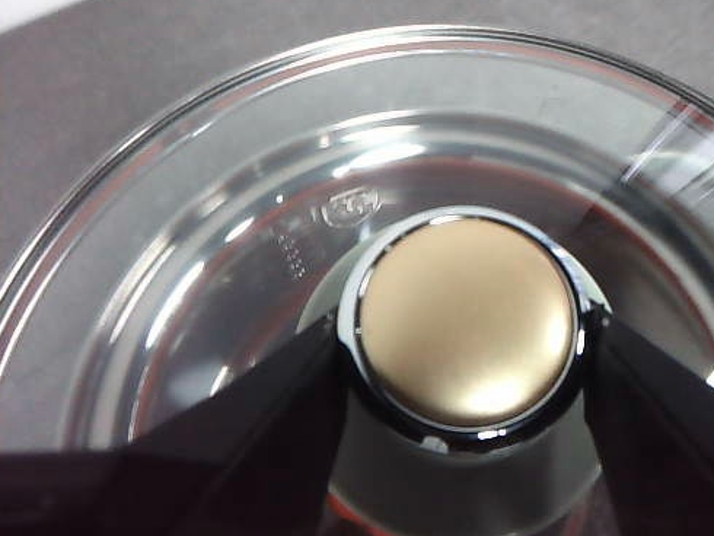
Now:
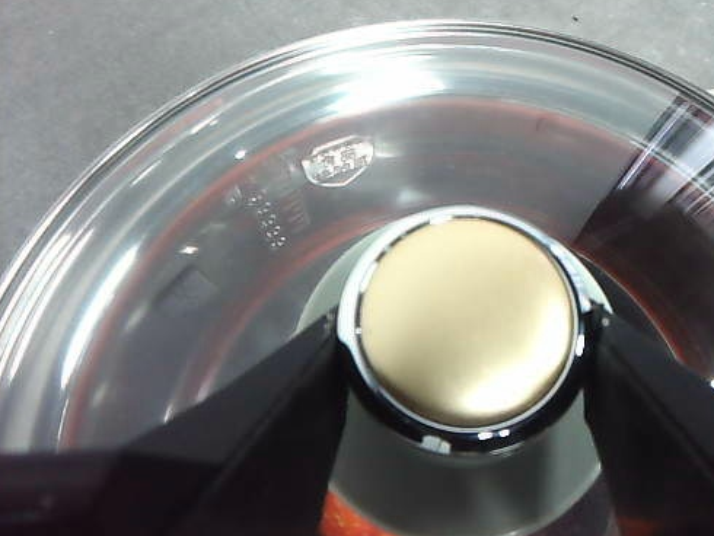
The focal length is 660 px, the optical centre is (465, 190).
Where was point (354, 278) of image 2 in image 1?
moved
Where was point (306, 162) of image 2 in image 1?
[324, 208]
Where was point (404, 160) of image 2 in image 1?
[405, 206]
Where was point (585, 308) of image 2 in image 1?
moved
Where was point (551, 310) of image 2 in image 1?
moved
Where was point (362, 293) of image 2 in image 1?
moved
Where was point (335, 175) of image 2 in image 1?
[347, 218]
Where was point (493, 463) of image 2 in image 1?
moved
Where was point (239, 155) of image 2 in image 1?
[277, 197]
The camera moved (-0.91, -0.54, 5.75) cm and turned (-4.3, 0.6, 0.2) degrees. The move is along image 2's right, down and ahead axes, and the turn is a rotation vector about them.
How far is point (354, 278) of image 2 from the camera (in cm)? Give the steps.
In image 1: it moved, so can't triangulate
Depth by eye ≈ 11.3 cm
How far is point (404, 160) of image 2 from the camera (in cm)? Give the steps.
In image 1: (405, 206)
Lens distortion: small
Without the rotation = (405, 206) rotated by (4.3, -0.6, -0.2) degrees = (398, 157)
Parallax in x = 398 − 404 = -6 px, too small to triangulate
Depth by eye ≈ 19.1 cm
